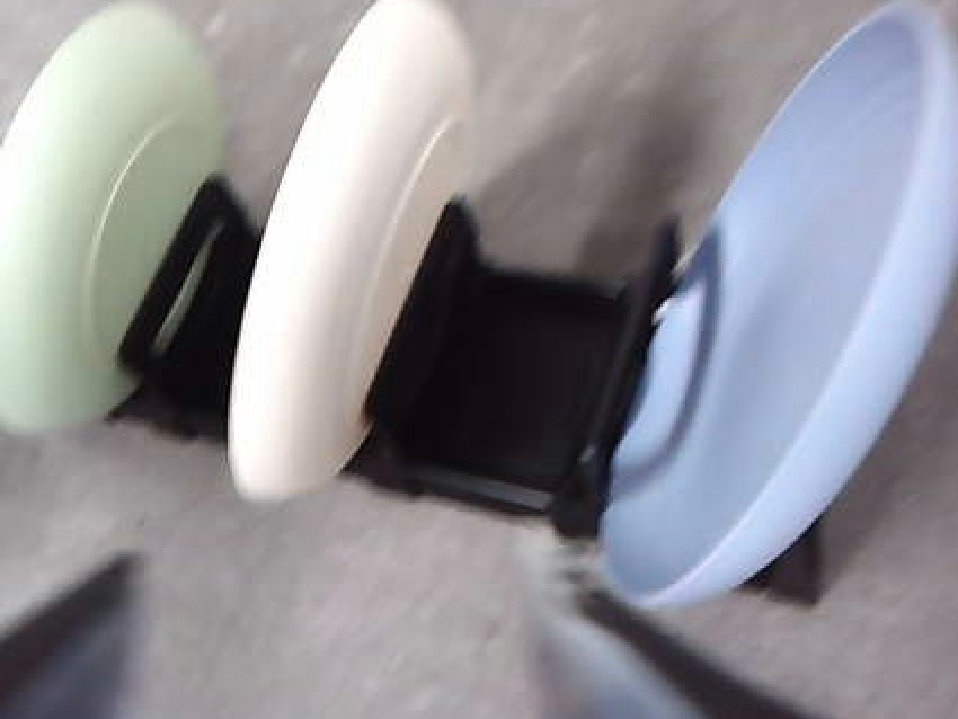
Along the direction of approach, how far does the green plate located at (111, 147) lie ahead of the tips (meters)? 0.305 meters.
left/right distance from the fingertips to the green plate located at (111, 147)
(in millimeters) Left by 93 millimeters.
